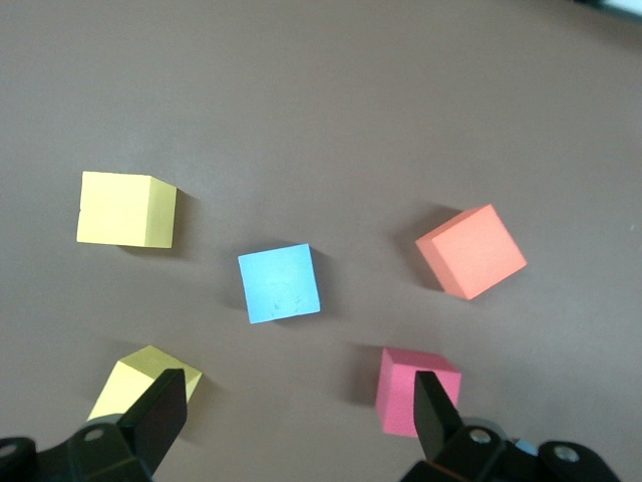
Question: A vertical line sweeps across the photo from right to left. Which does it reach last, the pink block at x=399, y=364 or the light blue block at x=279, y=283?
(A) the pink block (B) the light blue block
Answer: B

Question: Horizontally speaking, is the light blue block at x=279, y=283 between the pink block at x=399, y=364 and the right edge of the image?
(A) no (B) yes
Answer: A

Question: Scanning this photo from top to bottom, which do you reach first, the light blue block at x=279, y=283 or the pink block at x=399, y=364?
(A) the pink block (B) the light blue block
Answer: B

